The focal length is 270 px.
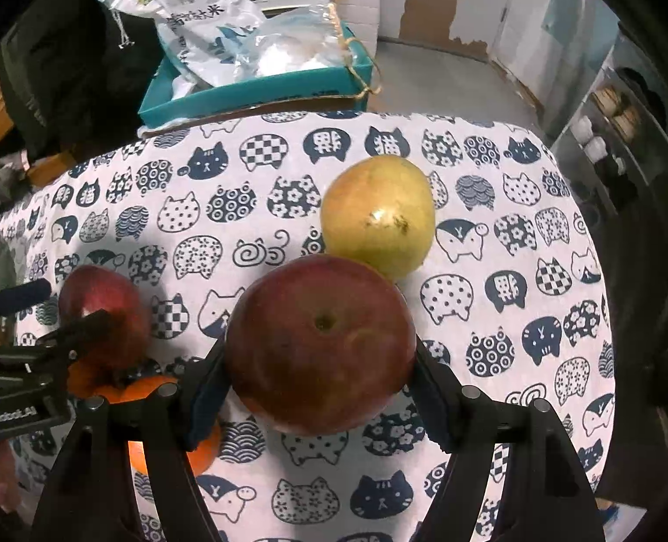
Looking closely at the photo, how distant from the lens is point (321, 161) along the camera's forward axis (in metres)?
0.203

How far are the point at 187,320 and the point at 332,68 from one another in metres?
0.346

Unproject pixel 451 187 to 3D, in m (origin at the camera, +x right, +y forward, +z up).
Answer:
(0.100, 0.205, 0.070)

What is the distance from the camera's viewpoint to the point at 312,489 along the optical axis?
0.128 m

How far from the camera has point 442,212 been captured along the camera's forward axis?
20.0 cm

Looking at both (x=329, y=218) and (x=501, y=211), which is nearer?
(x=329, y=218)

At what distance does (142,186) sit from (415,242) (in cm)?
23.3

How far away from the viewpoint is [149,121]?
0.284 meters

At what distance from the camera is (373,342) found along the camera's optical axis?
0.275ft

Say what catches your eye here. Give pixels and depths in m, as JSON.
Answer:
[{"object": "large dark-red apple", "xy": [320, 343], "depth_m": 0.081}]

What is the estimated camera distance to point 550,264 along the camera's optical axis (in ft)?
0.565

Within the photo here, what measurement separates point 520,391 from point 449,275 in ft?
0.348

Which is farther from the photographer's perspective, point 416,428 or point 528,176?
point 528,176

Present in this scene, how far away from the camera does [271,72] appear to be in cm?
30.1

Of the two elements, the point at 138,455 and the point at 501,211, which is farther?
the point at 501,211

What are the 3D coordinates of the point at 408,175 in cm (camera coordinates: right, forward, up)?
(4.2, 13.9, 5.3)

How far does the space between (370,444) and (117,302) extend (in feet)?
0.582

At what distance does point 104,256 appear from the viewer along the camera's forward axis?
17.6 cm
